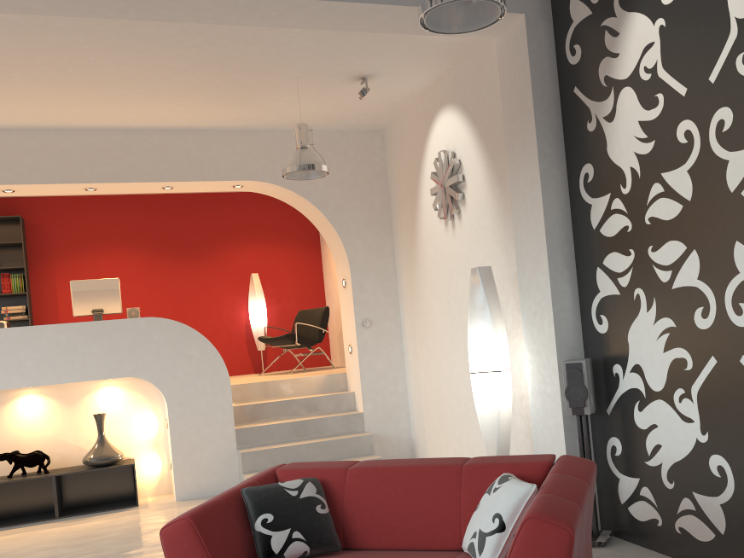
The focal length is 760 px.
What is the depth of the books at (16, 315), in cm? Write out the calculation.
Opposite edges: (2, 316), (27, 315)
Physical size ≈ 30.8 cm
Apparent size = √((27 − 2)² + (316 − 315)²) = 25 px
Distance from the camera = focal length × physical size ÷ apparent size = 760 × 30.8 ÷ 25 = 936.3 cm
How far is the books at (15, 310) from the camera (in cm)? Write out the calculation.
Opposite edges: (1, 310), (26, 309)
Physical size ≈ 30.6 cm
Apparent size = √((26 − 1)² + (310 − 309)²) = 25 px
Distance from the camera = focal length × physical size ÷ apparent size = 760 × 30.6 ÷ 25 = 930.2 cm
